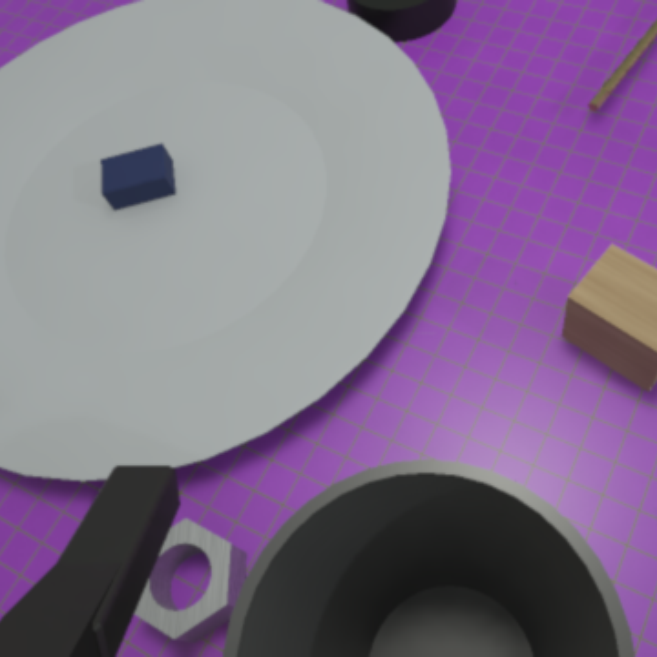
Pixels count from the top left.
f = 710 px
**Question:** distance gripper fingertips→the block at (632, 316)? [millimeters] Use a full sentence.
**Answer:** The straight-line distance between the gripper tips and the block at (632, 316) is 155 millimeters.

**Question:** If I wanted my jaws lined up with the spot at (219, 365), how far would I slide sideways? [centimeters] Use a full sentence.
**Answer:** The arm's lateral step to align the jaws with the spot at (219, 365) is 7.7 centimeters to the left.

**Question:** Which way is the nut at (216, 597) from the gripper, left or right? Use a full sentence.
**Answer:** Relative to my fingers, the nut at (216, 597) is on my left.

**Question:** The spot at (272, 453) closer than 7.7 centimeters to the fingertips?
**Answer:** No

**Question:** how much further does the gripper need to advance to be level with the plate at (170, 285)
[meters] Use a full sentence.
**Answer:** Depth-wise, along the approach, the plate at (170, 285) lies in front of the fingers by 0.201 meters.

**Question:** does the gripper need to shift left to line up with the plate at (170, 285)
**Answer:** Yes

